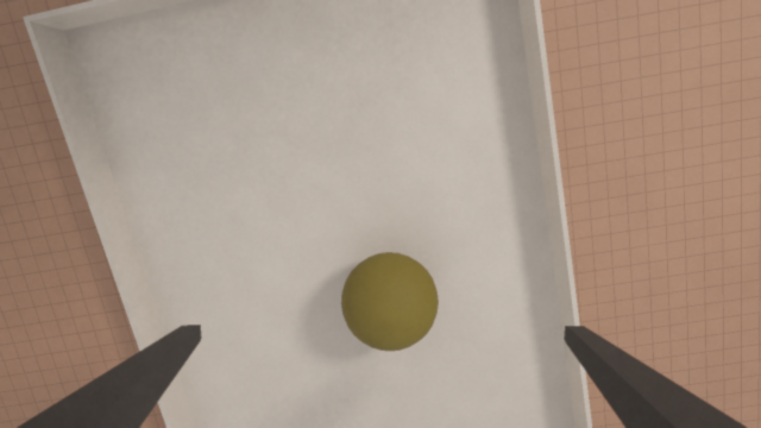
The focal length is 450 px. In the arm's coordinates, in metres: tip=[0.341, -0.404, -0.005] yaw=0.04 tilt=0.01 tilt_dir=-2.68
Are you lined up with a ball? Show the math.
Ball: at (389, 301)
Spot straight below the gripper: (383, 273)
Offset right in the image ~ 0.003 m
Offset up in the image ~ -0.009 m
Image right, in the arm's axes = (cos(yaw), sin(yaw)) = (cos(0.04), sin(0.04)) = (0.999, 0.040)
Image up, in the arm's axes = (-sin(yaw), cos(yaw)) = (-0.040, 0.999)
Move = offset right * image right + offset up * image up = 0.003 * (0.999, 0.040) + (-0.009) * (-0.040, 0.999) = (0.003, -0.009) m
New position = tip + move = (0.341, -0.404) + (0.003, -0.009) = (0.344, -0.413) m
Distance to move = sqrt(0.003**2 + (-0.009)**2) = 0.009 m
Lined up (within 0.02 m)? 0.009 < 0.02, so yes
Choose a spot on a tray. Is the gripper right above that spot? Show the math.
Tray: at (316, 181)
Spot straight below the gripper: (383, 273)
Offset right in the image ~ -0.032 m
Offset up in the image ~ 0.032 m
Image right, in the arm's axes = (cos(yaw), sin(yaw)) = (cos(0.04), sin(0.04)) = (0.999, 0.040)
Image up, in the arm's axes = (-sin(yaw), cos(yaw)) = (-0.040, 0.999)
Move = offset right * image right + offset up * image up = -0.032 * (0.999, 0.040) + 0.032 * (-0.040, 0.999) = (-0.033, 0.031) m
New position = tip + move = (0.341, -0.404) + (-0.033, 0.031) = (0.308, -0.373) m
Distance to move = sqrt((-0.033)**2 + 0.031**2) = 0.045 m
Lined up (within 0.02 m)? 0.045 >= 0.02, so no
